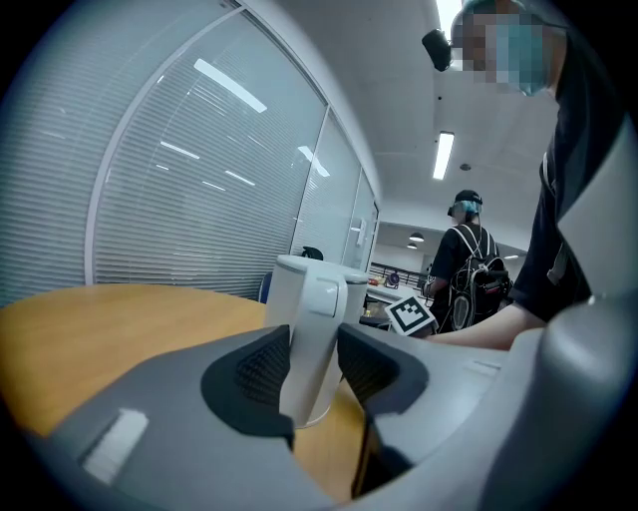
the depth at the spot at (216, 290)?
Answer: 0.69 metres
Which is more close to camera, the spot at (392, 299) or the spot at (335, 298)?
Answer: the spot at (335, 298)
How much distance separates the camera from the spot at (402, 178)?
Answer: 3.59 metres
quick check: the spot at (234, 183) or the spot at (392, 221) closer to cam?
Answer: the spot at (234, 183)
What depth does the camera see the spot at (426, 224) at?
Answer: 3.56 metres
The spot at (426, 224) and the spot at (402, 178): distance?
Answer: 1.43 metres
The spot at (392, 221) to the spot at (392, 299), how far?
Answer: 3.24 metres
The spot at (216, 290) to the spot at (234, 183), how far?
Answer: 0.56 metres
